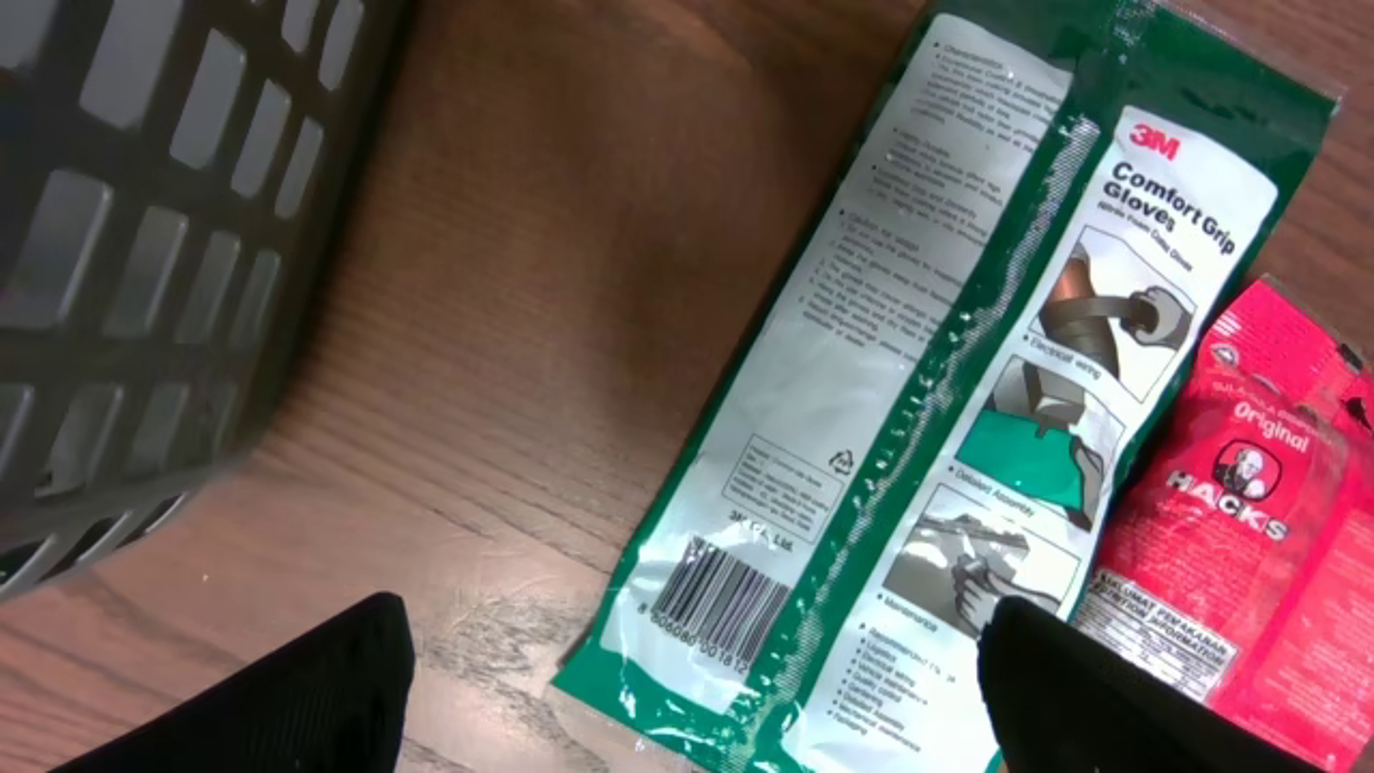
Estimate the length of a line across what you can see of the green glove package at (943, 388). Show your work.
True size ≈ 12.7 cm
Edge pixels: (774, 297), (1118, 482)
Apparent size = √((1118 - 774)² + (482 - 297)²) = 391 px
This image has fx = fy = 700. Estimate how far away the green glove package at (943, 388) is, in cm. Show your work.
Depth = focal length × true size / apparent size = 700 × 12.7 / 391 = 22.7 cm
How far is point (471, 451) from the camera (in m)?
0.236
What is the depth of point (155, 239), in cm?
13.8
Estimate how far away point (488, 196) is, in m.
0.239
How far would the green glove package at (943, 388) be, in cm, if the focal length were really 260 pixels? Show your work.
Depth = focal length × true size / apparent size = 260 × 12.7 / 391 = 8.4 cm
